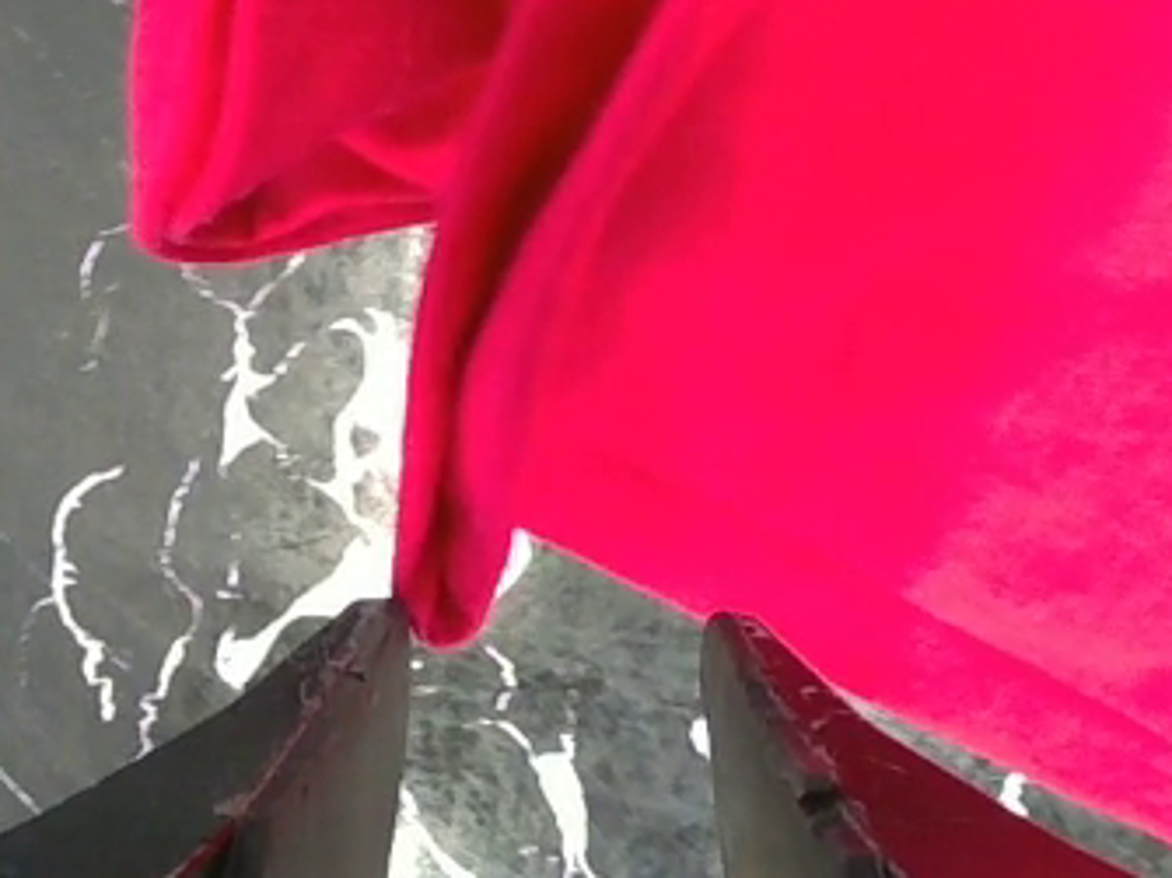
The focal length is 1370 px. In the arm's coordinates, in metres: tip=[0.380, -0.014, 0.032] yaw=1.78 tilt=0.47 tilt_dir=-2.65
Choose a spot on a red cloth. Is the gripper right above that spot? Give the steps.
Red cloth: at (1030, 110)
Spot straight below the gripper: (576, 573)
Gap right in the image ≈ 0.044 m
Gap up in the image ≈ 0.057 m
Image right, in the arm's axes = (cos(yaw), sin(yaw)) = (cos(1.78), sin(1.78)) = (-0.208, 0.978)
Image up, in the arm's axes = (-sin(yaw), cos(yaw)) = (-0.978, -0.208)
Move = gap right × image right + gap up × image up = 0.044 × (-0.208, 0.978) + 0.057 × (-0.978, -0.208) = (-0.065, 0.031) m
Goal = tip + move = (0.380, -0.014) + (-0.065, 0.031) = (0.315, 0.017) m
Distance to move = √((-0.065)² + 0.031²) = 0.072 m
Lined up (within 0.02 m)? 0.072 ≥ 0.02, so no
